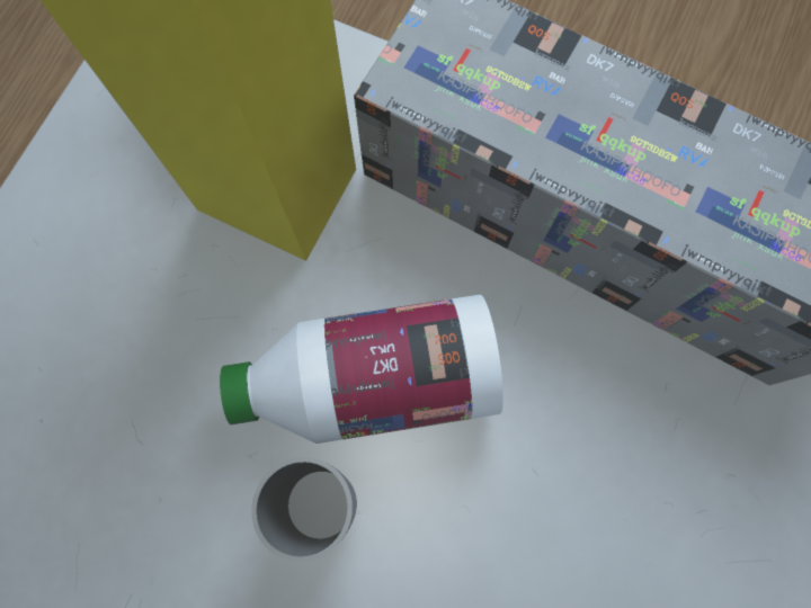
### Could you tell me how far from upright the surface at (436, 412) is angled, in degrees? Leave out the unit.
29

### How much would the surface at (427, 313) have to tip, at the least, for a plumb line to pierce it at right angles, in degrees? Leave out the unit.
43

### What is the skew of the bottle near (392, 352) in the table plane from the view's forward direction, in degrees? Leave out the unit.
81

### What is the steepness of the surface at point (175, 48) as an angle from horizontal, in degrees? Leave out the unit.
90

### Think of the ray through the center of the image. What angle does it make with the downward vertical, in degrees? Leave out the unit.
15

